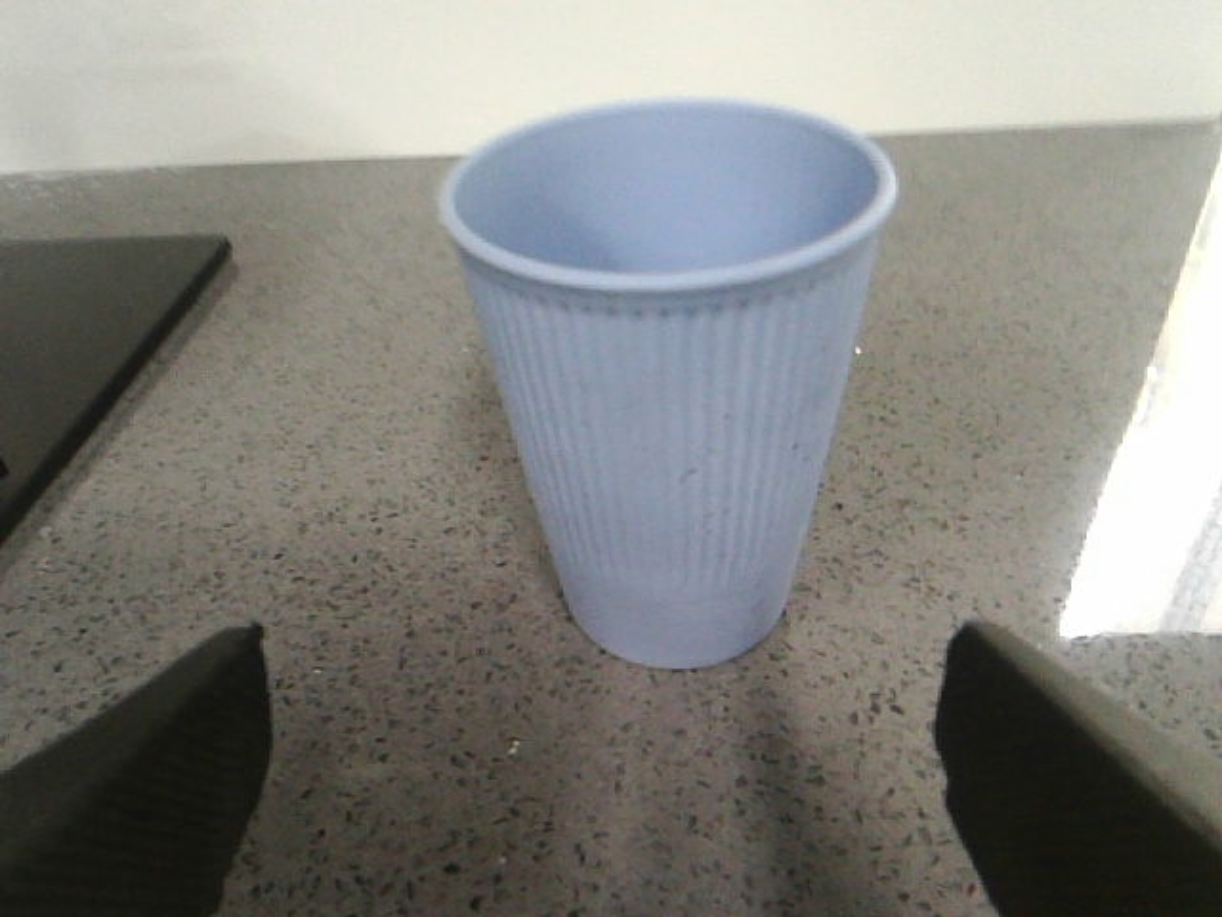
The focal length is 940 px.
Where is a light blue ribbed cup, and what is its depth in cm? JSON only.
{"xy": [669, 256], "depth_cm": 21.3}
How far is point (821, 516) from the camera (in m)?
0.254
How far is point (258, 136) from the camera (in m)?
0.479
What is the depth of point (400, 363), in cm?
33.2
